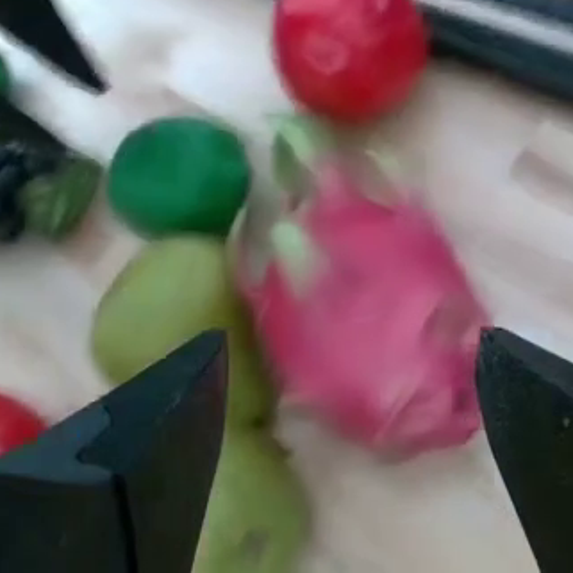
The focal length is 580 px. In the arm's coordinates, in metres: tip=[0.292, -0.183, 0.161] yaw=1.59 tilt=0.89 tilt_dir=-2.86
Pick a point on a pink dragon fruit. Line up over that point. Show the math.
Pink dragon fruit: pixel (375, 323)
Spot straight below the gripper: (429, 453)
Offset right in the picture: about -0.010 m
Offset up in the picture: about 0.038 m
Picture right, in the arm's axes = (cos(yaw), sin(yaw)) = (cos(1.59), sin(1.59)) = (-0.019, 1.000)
Picture up, in the arm's axes = (-sin(yaw), cos(yaw)) = (-1.000, -0.019)
Move = offset right * picture right + offset up * picture up = -0.010 * (-0.019, 1.000) + 0.038 * (-1.000, -0.019) = (-0.038, -0.011) m
Target = tip + move = (0.292, -0.183) + (-0.038, -0.011) = (0.254, -0.194) m
Length of the move = sqrt((-0.038)^2 + (-0.011)^2) = 0.040 m
Lined up already (within 0.02 m)? 0.040 >= 0.02, so no
